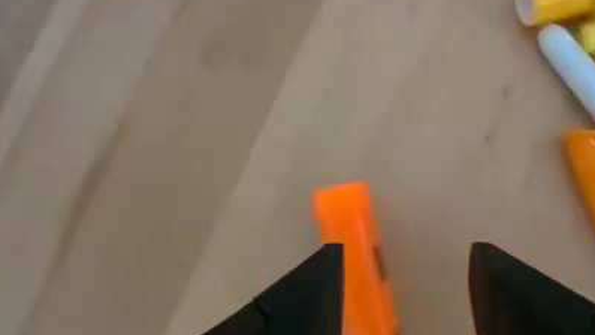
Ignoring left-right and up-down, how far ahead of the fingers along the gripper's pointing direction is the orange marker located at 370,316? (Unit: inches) 1.2 in
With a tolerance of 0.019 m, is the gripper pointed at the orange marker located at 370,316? No
